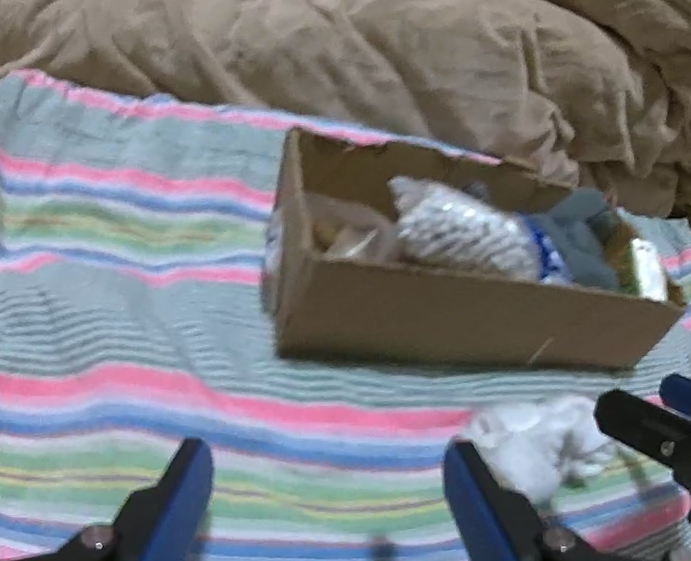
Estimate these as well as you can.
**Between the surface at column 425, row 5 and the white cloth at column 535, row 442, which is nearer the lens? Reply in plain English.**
Of the white cloth at column 535, row 442 and the surface at column 425, row 5, the lower depth value goes to the white cloth at column 535, row 442.

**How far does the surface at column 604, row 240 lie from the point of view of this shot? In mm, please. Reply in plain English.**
The distance from the camera to the surface at column 604, row 240 is 306 millimeters.

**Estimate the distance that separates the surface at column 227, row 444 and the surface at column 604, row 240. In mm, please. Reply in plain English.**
The segment joining the surface at column 227, row 444 and the surface at column 604, row 240 has a length of 302 millimeters.

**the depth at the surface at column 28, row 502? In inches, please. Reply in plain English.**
The surface at column 28, row 502 is at a depth of 5.3 inches.

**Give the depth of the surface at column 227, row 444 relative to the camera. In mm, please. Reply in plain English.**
The surface at column 227, row 444 lies at roughly 160 millimeters from the camera.

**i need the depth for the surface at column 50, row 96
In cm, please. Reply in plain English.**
The surface at column 50, row 96 has a depth from the camera of 27.3 centimeters.

